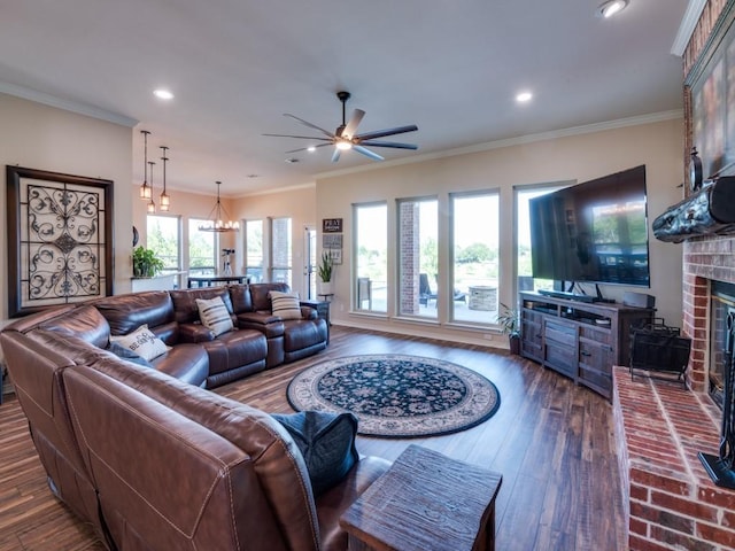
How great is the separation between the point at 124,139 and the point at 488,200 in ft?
16.3

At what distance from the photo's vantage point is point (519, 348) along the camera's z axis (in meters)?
4.68

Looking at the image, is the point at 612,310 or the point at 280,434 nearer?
the point at 280,434

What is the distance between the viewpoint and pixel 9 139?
3.43 meters

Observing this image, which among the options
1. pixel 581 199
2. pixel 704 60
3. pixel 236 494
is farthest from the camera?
pixel 581 199

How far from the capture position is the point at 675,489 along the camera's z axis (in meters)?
1.50

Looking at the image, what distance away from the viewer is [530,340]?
445 cm

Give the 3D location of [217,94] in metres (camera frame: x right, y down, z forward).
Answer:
(-1.54, -1.86, 3.57)

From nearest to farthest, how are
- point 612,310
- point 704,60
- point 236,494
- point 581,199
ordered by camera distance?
point 236,494
point 704,60
point 612,310
point 581,199

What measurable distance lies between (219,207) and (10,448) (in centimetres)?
752

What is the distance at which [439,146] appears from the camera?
5.26 meters

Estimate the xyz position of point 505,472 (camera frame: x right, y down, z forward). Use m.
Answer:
(0.89, 1.26, 2.23)

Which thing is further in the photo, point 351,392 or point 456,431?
point 351,392

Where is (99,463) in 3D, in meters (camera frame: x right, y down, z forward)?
(-0.93, 0.65, 1.21)

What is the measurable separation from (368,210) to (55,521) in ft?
18.7

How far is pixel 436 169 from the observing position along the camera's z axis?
564 centimetres

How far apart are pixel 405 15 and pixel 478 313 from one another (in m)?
4.24

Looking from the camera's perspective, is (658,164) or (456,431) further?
(658,164)

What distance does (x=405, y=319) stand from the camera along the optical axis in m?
6.06

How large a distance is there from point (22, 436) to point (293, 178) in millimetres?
5960

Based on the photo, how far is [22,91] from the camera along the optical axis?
3.45m

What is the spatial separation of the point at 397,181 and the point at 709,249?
176 inches

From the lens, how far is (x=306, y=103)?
3.77m
